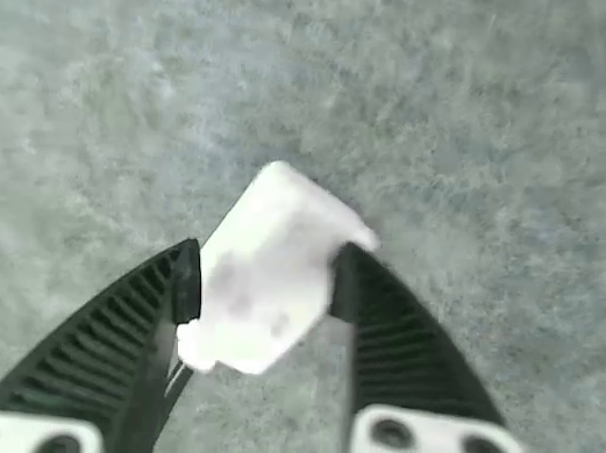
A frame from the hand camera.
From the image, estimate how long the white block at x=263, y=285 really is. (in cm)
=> 6.5 cm
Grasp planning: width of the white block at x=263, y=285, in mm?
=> 37 mm
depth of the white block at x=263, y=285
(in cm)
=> 13.9 cm
